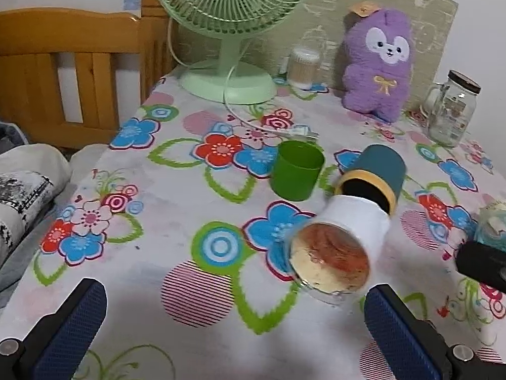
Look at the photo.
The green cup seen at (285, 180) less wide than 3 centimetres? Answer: no
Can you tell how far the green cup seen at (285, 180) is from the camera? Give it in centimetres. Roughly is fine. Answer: 32 centimetres
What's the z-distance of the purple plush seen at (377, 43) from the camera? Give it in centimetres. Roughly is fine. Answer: 48 centimetres
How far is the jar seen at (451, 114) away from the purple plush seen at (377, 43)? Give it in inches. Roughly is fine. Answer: 8 inches
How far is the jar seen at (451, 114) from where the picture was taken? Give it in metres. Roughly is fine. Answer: 0.47 metres
